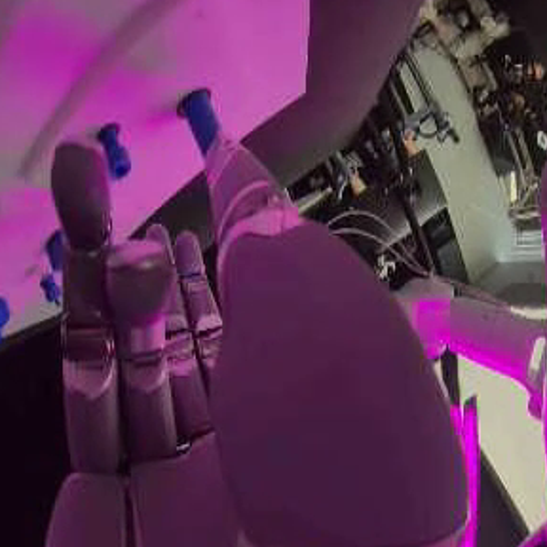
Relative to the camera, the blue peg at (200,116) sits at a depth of 12.1 centimeters.
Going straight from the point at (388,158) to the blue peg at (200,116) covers 54.9 centimeters.
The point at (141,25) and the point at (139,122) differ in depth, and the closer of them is the point at (141,25).
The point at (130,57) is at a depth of 7.8 centimeters.
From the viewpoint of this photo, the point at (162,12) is 7.1 centimeters away.
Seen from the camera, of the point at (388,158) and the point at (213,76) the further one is the point at (388,158).
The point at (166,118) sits 12.7 centimeters from the camera.
